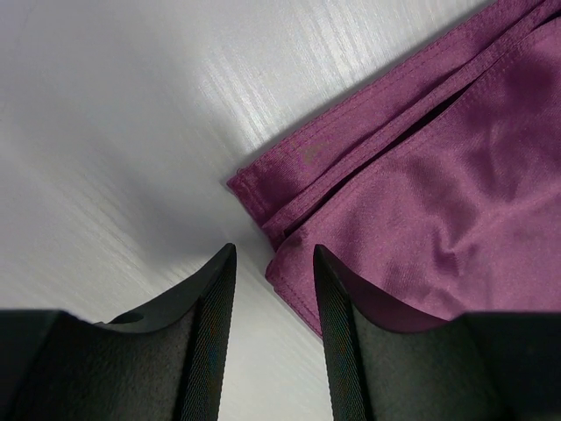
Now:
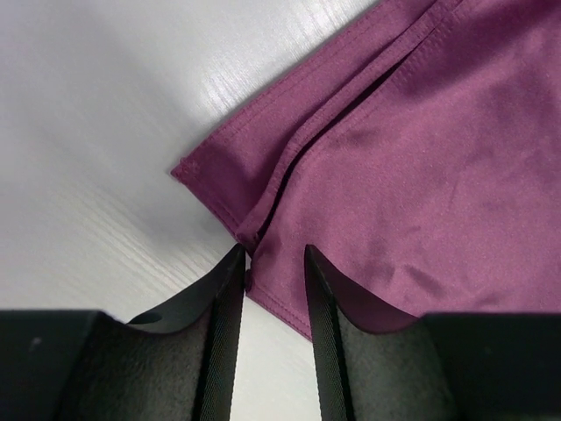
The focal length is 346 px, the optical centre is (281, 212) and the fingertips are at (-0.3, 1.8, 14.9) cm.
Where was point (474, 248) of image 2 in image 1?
[500, 274]
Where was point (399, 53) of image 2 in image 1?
[463, 81]
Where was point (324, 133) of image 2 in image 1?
[384, 154]
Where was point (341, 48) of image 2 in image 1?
[408, 72]
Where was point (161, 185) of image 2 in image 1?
[214, 195]
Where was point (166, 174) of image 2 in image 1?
[220, 185]
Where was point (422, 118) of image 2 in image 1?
[480, 149]
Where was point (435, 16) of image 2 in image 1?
[501, 47]
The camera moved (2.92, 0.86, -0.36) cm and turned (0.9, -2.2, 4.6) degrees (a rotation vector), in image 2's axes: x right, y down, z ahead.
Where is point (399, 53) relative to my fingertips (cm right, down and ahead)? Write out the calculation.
In image 1: (463, 81)
Lens distortion: small
Corrected for the turn = (463, 81) rotated by (-0.9, 2.2, -4.6) degrees = (468, 70)
Disparity in x = 468 − 399 = 69 px
Pixels from centre = 468 − 281 = 187 px
Depth = (focal length × move right − pixels from centre × move ahead) ÷ disparity = (346 × 2.92 − 187 × (-0.36)) ÷ 69 = (1010.32 − (-67.32)) ÷ 69 = 1077.64 ÷ 69 = 15.6 cm
Right of the camera = (x − centre x) × depth ÷ focal length = (399 − 281) × 15.6 ÷ 346 = 5.3 cm
Down from the camera = (y − centre y) × depth ÷ focal length = (53 − 212) × 15.6 ÷ 346 = -7.2 cm
Offset = (right, down, depth) − fingertips = (5.3, -7.2, 15.6) − (-0.3, 1.8, 14.9) = (5.6, -9.0, 0.7) cm
Between the fingers? no
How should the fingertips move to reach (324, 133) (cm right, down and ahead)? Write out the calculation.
In image 1: (384, 154)
Lens distortion: small
Corrected for the turn = (384, 154) rotated by (-0.9, 2.2, -4.6) degrees = (393, 150)
Disparity in x = 393 − 324 = 69 px
Pixels from centre = 393 − 281 = 112 px
Depth = (focal length × move right − pixels from centre × move ahead) ÷ disparity = (346 × 2.92 − 112 × (-0.36)) ÷ 69 = (1010.32 − (-40.32)) ÷ 69 = 1050.64 ÷ 69 = 15.2 cm
Right of the camera = (x − centre x) × depth ÷ focal length = (324 − 281) × 15.2 ÷ 346 = 1.9 cm
Down from the camera = (y − centre y) × depth ÷ focal length = (133 − 212) × 15.2 ÷ 346 = -3.5 cm
Offset = (right, down, depth) − fingertips = (1.9, -3.5, 15.2) − (-0.3, 1.8, 14.9) = (2.2, -5.3, 0.3) cm
Between the fingers? no
